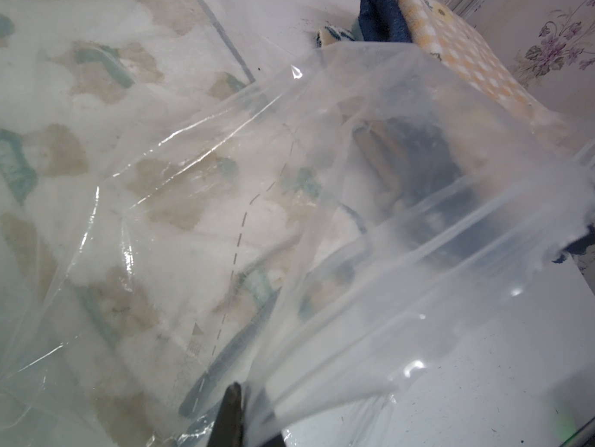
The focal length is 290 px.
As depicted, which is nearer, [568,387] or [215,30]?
[215,30]

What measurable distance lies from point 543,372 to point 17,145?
61.0cm

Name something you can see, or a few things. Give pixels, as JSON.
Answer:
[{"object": "vacuum bag", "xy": [397, 292]}]

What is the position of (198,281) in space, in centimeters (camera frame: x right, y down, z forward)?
(-7.9, 4.3, 22.0)

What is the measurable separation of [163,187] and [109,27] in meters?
0.172

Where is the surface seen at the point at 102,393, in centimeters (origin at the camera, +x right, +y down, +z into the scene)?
(-12.7, 10.4, 16.7)

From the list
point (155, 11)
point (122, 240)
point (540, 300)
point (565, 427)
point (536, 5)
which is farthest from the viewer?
point (536, 5)

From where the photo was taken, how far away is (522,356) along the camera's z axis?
1.343 feet

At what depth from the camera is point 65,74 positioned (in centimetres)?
22.6

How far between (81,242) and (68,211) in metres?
0.025

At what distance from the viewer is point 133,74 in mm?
259

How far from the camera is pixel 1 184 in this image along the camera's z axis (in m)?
0.175

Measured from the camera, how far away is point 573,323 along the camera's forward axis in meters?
0.498

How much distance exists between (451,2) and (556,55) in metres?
0.228

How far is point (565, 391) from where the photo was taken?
42.3cm

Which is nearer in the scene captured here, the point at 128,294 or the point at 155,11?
the point at 128,294

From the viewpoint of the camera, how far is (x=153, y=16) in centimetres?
29.7

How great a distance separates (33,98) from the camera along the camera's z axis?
8.11 inches
